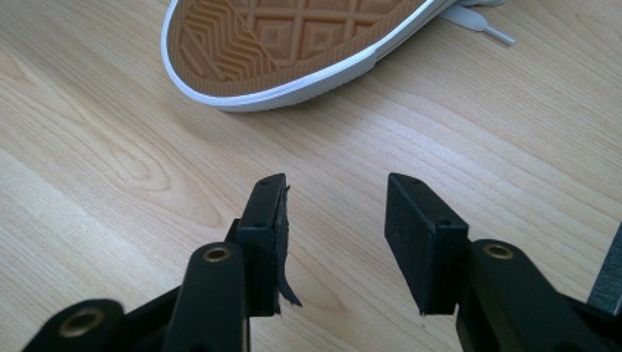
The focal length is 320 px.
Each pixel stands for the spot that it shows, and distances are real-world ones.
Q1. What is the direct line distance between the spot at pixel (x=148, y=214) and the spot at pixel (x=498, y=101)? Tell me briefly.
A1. Roughly 21.2cm in a straight line.

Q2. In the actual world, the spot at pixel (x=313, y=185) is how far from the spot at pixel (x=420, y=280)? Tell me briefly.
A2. Estimated: 10.4cm.

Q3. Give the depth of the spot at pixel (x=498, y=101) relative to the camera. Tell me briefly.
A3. Roughly 19.0cm.

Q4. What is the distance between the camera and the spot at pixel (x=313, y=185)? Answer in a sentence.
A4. The spot at pixel (x=313, y=185) sits about 17.8cm away.

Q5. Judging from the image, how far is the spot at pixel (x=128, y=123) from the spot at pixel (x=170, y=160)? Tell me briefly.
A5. Close to 3.6cm.

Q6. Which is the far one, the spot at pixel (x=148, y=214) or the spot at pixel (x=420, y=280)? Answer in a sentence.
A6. The spot at pixel (x=148, y=214) is deeper.

